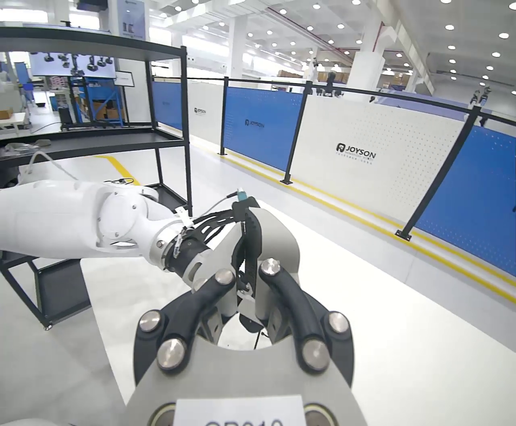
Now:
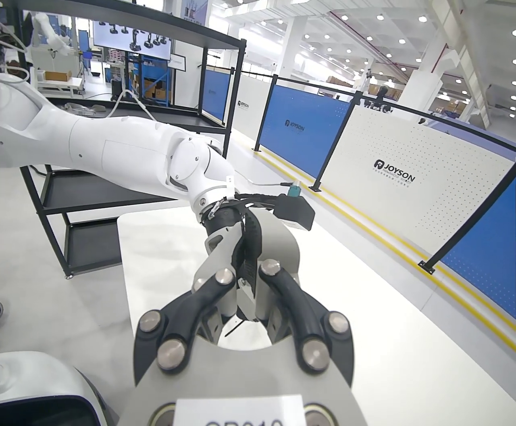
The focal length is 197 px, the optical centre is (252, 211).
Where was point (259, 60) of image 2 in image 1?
[209, 64]
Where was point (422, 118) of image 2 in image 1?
[372, 97]
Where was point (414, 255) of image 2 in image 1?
[389, 226]
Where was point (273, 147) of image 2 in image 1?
[238, 148]
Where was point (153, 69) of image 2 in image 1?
[100, 89]
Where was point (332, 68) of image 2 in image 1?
[280, 62]
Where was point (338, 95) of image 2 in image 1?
[291, 87]
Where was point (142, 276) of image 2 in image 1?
[117, 319]
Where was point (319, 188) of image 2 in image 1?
[290, 181]
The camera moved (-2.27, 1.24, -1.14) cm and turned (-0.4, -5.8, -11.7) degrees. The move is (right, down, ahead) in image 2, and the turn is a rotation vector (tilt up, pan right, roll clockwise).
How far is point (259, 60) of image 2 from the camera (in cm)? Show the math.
In image 1: (209, 64)
Lens distortion: too large to triangulate
Depth by eye ≈ 475.4 cm
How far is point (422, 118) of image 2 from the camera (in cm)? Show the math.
In image 1: (372, 97)
Lens distortion: too large to triangulate
Depth by eye ≈ 147.6 cm
